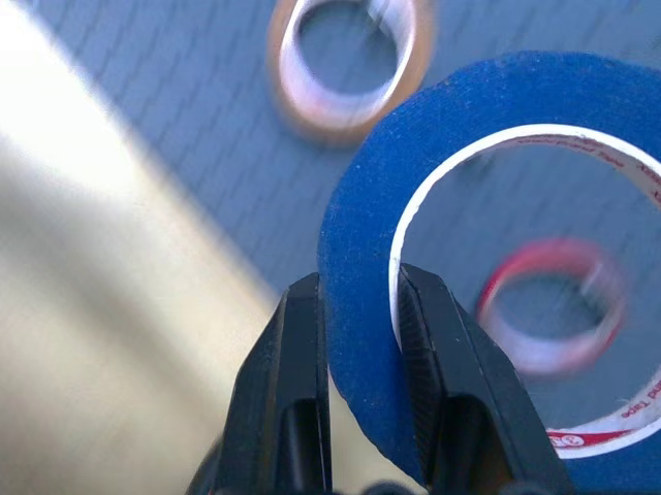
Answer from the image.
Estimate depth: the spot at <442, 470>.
6.6 cm.

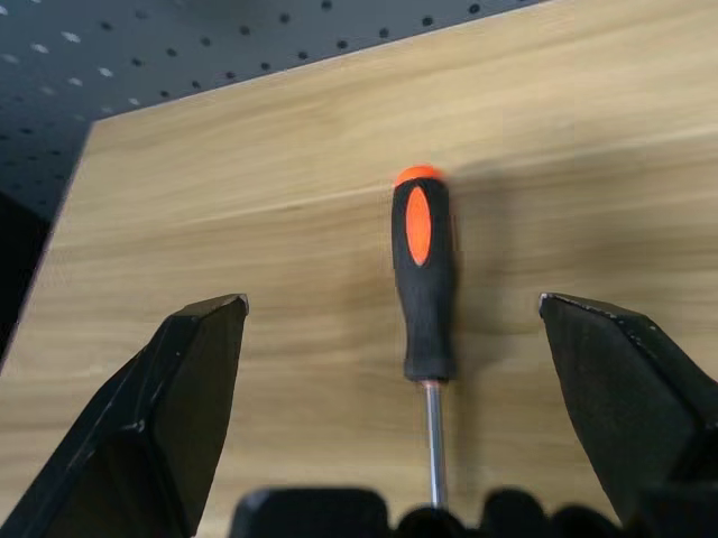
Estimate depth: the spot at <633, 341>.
7.3 cm.

